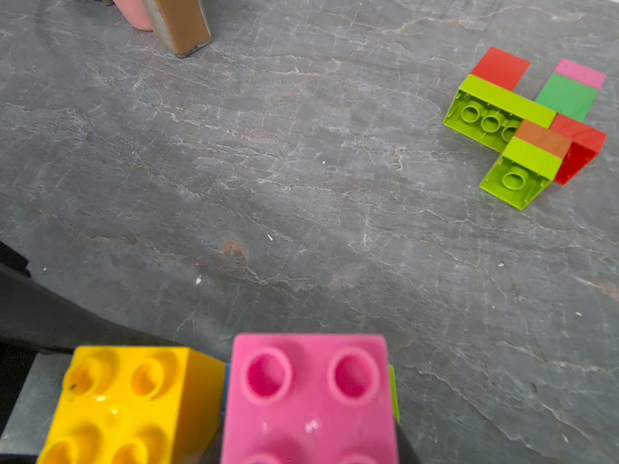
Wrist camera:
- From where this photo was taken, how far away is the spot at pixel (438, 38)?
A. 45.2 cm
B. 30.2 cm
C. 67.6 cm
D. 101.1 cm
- B.
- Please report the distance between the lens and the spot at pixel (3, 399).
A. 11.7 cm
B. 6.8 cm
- A.
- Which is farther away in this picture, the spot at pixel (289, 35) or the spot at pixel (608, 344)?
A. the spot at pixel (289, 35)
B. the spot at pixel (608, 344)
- A.
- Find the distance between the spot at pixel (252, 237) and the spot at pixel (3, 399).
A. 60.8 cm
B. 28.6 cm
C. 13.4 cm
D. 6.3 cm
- C.
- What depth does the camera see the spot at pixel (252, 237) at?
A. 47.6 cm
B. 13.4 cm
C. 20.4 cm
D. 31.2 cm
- C.
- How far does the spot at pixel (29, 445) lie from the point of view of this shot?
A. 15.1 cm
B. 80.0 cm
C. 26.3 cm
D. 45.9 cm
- A.
